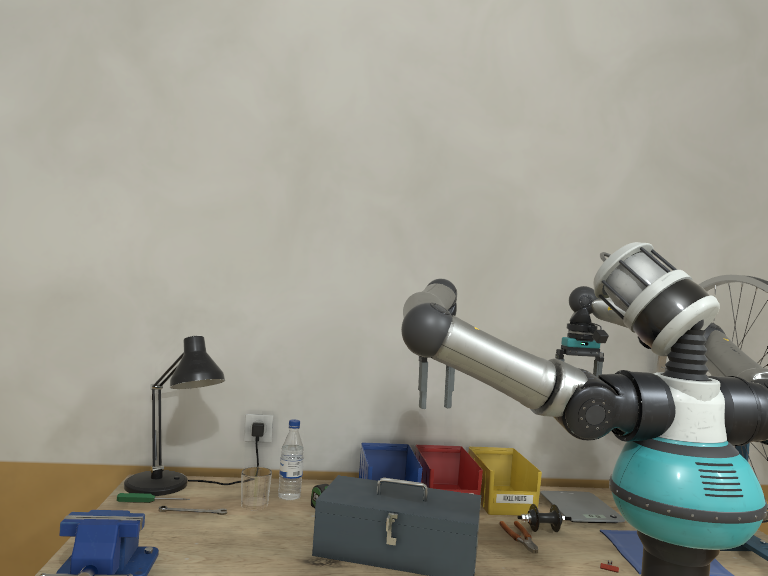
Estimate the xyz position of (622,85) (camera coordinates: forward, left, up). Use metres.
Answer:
(1.923, -0.781, 0.663)

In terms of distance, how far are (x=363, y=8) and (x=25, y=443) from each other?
65.04 inches

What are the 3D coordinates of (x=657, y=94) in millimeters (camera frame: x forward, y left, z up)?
(1938, -902, 638)

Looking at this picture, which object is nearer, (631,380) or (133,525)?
(631,380)

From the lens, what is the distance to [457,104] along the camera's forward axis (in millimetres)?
1858

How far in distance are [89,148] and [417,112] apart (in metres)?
0.988

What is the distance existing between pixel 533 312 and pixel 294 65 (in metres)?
1.078

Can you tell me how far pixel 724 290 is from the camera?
198.1 centimetres

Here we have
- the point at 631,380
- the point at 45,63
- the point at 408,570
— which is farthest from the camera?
the point at 45,63

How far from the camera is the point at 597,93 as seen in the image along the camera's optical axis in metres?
1.913

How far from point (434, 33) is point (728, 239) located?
1.194m

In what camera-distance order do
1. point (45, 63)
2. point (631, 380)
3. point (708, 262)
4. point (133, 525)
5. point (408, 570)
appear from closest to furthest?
point (631, 380), point (133, 525), point (408, 570), point (45, 63), point (708, 262)

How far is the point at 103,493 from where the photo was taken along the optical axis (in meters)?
1.752

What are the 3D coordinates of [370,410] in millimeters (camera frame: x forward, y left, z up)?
(1844, 42, -385)

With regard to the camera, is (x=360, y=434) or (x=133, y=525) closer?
(x=133, y=525)

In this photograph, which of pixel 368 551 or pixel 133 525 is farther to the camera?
pixel 368 551

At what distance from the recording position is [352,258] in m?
1.828

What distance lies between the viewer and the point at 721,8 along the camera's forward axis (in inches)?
77.15

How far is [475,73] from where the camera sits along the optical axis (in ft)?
6.113

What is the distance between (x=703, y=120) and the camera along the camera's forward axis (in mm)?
1960

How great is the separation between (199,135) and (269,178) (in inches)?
9.50

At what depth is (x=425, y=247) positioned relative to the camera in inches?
73.03

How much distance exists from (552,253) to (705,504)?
3.629 ft
